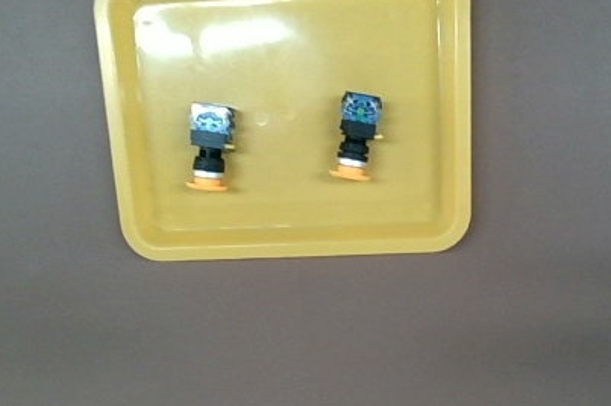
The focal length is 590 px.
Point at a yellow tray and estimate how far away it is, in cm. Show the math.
Pixel: (267, 40)
Edges: (109, 113), (469, 100)
Apparent size = sqrt((469 - 109)**2 + (113 - 100)**2) = 360 px
True size ~ 33.0 cm
Depth = focal length * true size / apparent size = 590 * 33.0 / 360 = 54.1 cm
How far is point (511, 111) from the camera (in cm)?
54.9
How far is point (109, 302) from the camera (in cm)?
60.7
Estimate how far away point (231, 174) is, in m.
0.57
